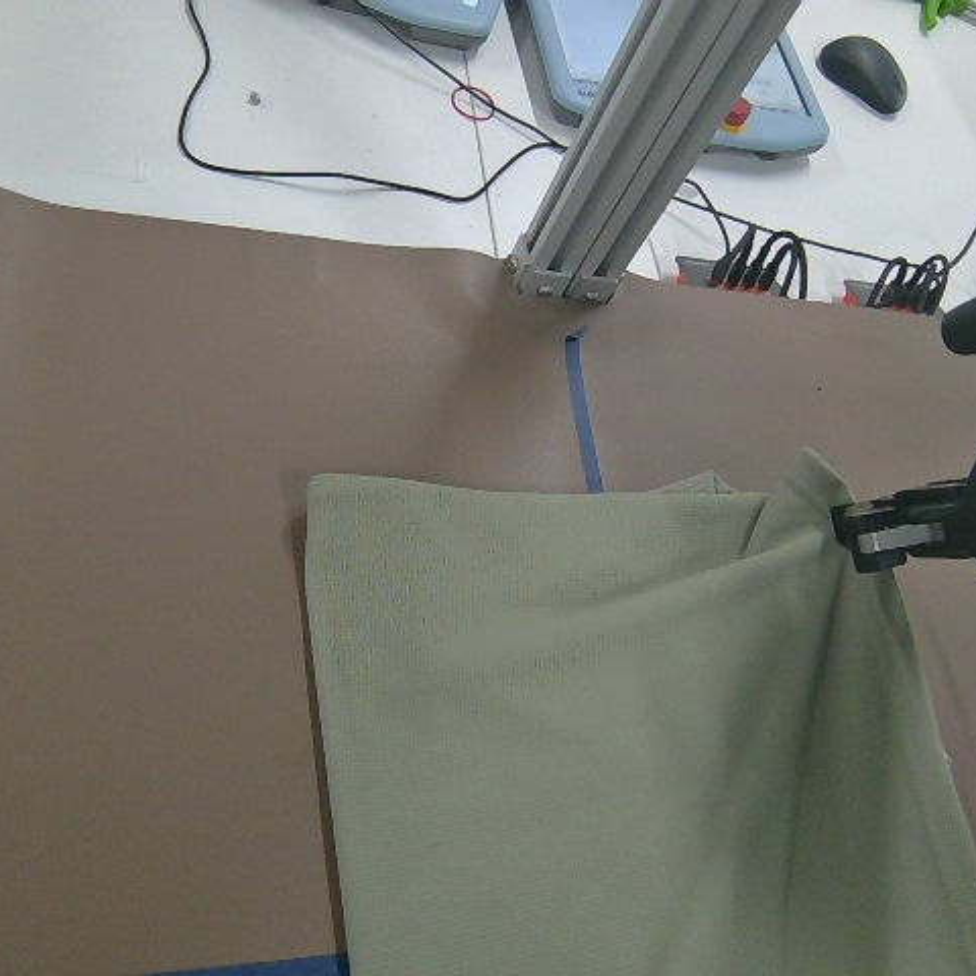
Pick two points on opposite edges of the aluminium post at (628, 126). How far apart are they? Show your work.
True span ≈ 6.8 cm
Endpoints: (593, 104), (692, 168)
Apparent span = √((692 − 593)² + (168 − 104)²) = 118 px
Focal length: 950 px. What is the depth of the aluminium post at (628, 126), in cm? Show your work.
Depth = focal length × true span ÷ apparent span = 950 × 6.8 ÷ 118 = 54.7 cm
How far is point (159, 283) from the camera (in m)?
0.53
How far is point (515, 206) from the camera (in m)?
0.80
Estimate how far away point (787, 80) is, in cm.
96.5
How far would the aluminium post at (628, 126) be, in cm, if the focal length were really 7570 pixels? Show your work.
Depth = focal length × true span ÷ apparent span = 7570 × 6.8 ÷ 118 = 436.2 cm
